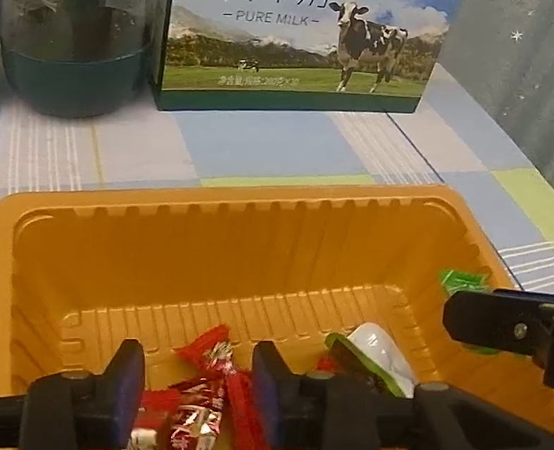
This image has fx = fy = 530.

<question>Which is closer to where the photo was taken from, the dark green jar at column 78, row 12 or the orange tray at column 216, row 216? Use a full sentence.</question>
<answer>When the dark green jar at column 78, row 12 and the orange tray at column 216, row 216 are compared by distance to the camera, the closer is the orange tray.</answer>
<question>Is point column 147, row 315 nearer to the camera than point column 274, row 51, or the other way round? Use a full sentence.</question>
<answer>Weighing point column 274, row 51 against point column 147, row 315 for camera distance, the nearer is point column 147, row 315.</answer>
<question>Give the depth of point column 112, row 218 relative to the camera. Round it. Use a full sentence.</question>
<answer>Along the camera's viewing axis, point column 112, row 218 is 10 inches out.</answer>
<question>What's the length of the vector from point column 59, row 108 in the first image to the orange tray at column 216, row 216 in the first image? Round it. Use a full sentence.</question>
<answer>Taking depth into account, point column 59, row 108 in the first image and the orange tray at column 216, row 216 in the first image are 8 inches apart.</answer>
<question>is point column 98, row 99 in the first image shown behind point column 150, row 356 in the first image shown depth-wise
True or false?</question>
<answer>True.</answer>
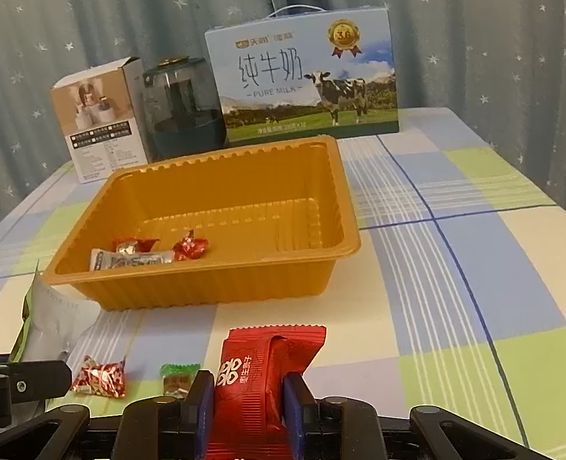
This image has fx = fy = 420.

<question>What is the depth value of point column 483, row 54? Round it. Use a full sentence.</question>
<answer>The estimated depth of point column 483, row 54 from the camera is 30 inches.</answer>
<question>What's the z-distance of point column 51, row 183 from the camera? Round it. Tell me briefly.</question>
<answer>The depth of point column 51, row 183 is 28 inches.</answer>
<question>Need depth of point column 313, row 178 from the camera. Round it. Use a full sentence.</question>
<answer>The distance from the camera to point column 313, row 178 is 19 inches.</answer>
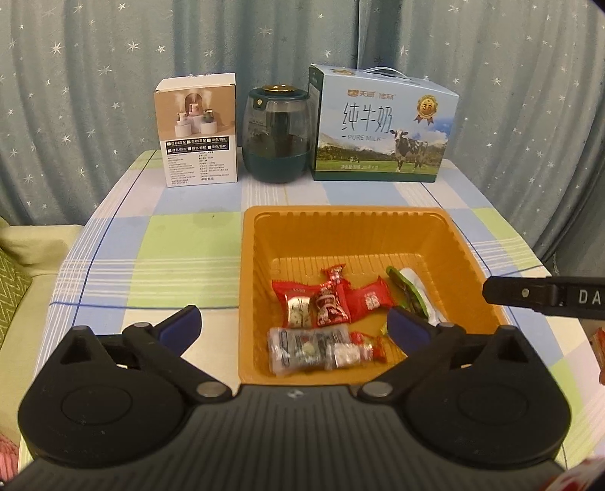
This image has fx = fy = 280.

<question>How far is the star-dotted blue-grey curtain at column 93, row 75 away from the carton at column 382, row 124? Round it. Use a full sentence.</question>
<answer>The star-dotted blue-grey curtain at column 93, row 75 and the carton at column 382, row 124 sit about 27 inches from each other.</answer>
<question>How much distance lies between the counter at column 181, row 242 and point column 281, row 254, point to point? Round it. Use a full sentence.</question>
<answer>A string stretched from the counter at column 181, row 242 to point column 281, row 254 would measure 6 inches.</answer>
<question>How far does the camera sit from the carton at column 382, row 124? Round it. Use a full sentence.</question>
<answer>The carton at column 382, row 124 is at a depth of 18 inches.</answer>
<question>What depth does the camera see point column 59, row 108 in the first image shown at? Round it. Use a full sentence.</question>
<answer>The distance from the camera to point column 59, row 108 in the first image shown is 15 inches.</answer>
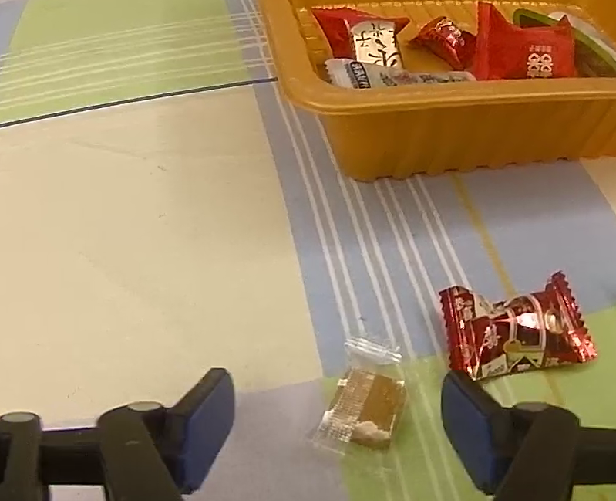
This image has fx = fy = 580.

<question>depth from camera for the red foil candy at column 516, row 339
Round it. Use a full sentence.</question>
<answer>From the lens, the red foil candy at column 516, row 339 is about 7 inches away.</answer>
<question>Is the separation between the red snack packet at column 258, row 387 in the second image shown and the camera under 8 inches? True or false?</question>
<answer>True.</answer>
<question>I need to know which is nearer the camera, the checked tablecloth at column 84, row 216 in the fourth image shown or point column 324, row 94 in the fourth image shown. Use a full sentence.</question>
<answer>Of the checked tablecloth at column 84, row 216 in the fourth image shown and point column 324, row 94 in the fourth image shown, the shallower in depth is point column 324, row 94 in the fourth image shown.</answer>
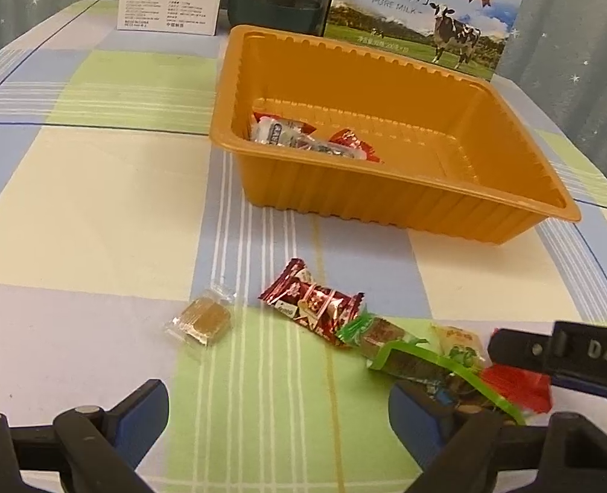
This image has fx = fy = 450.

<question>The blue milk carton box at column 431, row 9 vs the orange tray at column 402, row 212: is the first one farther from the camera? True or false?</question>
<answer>True.</answer>
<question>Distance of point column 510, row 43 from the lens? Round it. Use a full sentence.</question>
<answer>The distance from the camera to point column 510, row 43 is 30 inches.</answer>
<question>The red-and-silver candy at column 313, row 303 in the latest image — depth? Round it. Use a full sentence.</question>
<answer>As far as I can tell, the red-and-silver candy at column 313, row 303 in the latest image is 9 inches from the camera.</answer>
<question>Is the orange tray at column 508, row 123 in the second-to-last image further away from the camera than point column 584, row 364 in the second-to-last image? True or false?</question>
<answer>True.</answer>
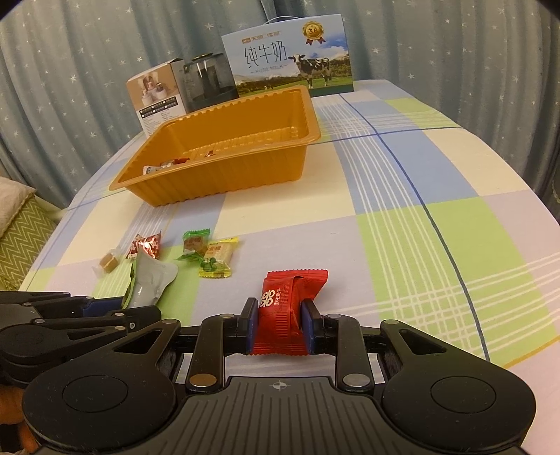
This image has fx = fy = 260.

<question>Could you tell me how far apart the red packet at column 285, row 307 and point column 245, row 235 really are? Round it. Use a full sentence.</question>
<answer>Between the red packet at column 285, row 307 and point column 245, row 235, the distance is 5 inches.</answer>
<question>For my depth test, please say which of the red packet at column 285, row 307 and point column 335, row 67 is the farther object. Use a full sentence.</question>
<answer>Of the pair the red packet at column 285, row 307 and point column 335, row 67, the one farther out is point column 335, row 67.</answer>
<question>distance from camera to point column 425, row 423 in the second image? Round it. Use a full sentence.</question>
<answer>The picture puts point column 425, row 423 in the second image at a depth of 3 inches.</answer>
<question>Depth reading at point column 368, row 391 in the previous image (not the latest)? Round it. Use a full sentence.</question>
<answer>The distance from the camera to point column 368, row 391 in the previous image (not the latest) is 9 inches.</answer>
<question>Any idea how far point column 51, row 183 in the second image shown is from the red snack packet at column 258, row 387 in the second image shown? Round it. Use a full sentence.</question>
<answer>In the real scene, point column 51, row 183 in the second image shown and the red snack packet at column 258, row 387 in the second image shown are separated by 30 inches, point to point.</answer>
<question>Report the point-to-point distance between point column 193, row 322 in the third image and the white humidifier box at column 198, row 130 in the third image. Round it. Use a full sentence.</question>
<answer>The direct distance between point column 193, row 322 in the third image and the white humidifier box at column 198, row 130 in the third image works out to 15 inches.</answer>
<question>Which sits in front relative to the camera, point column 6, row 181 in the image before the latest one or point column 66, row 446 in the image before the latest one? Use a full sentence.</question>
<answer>Point column 6, row 181 in the image before the latest one and point column 66, row 446 in the image before the latest one differ in depth, and the closer of them is point column 66, row 446 in the image before the latest one.</answer>
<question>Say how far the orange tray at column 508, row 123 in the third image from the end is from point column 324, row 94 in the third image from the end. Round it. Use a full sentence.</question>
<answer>distance from the orange tray at column 508, row 123 in the third image from the end to point column 324, row 94 in the third image from the end is roughly 3 inches</answer>
